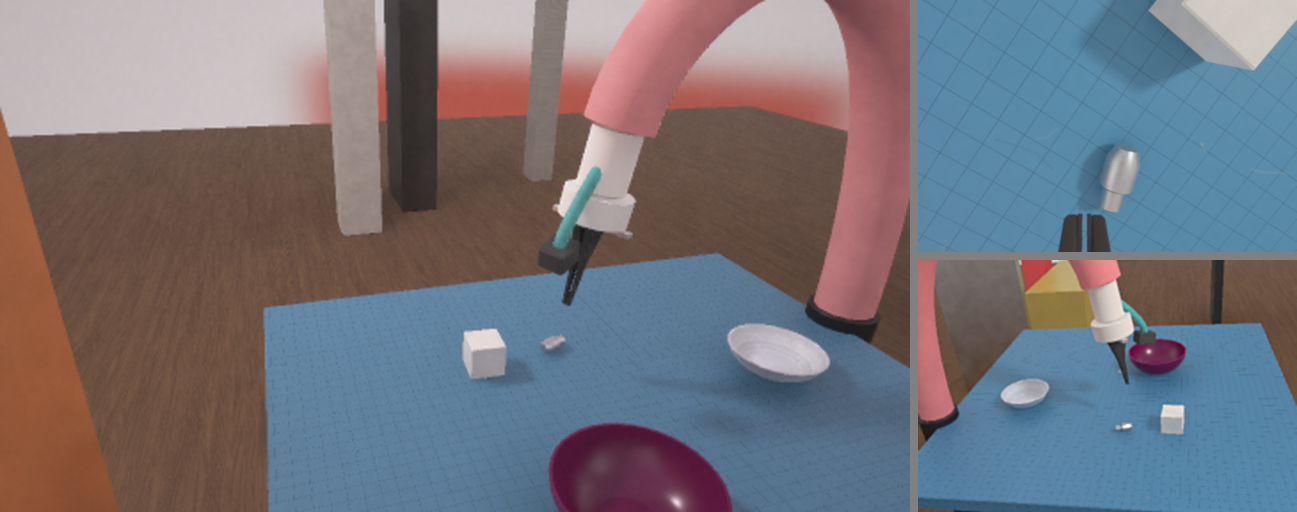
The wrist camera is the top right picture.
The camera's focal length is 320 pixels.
**Is the block at [1232, 0] still farther away than 29 mm along the line the tool tip is pointing?**
yes

**what's the side-to-side gap from the fingers to the block at [1232, 0]
Report lengths in millimetres. A rough figure will do. Reply in plain English.**
56 mm to the right or so.

**how far to the plug at [1118, 176] from the fingertips
Report lengths in millimetres. A rough figure will do. Reply in plain English.**
Estimated at 80 mm.

